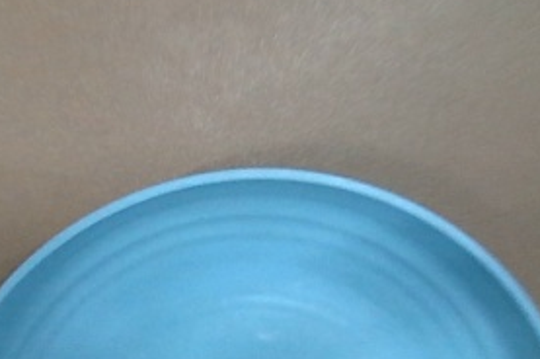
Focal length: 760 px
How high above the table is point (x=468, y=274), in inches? 0.7
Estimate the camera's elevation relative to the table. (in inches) 9.4
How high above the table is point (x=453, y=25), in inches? 0.0
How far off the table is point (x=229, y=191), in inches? 0.7
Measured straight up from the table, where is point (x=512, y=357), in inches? 0.6
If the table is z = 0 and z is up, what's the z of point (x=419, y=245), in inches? 0.7
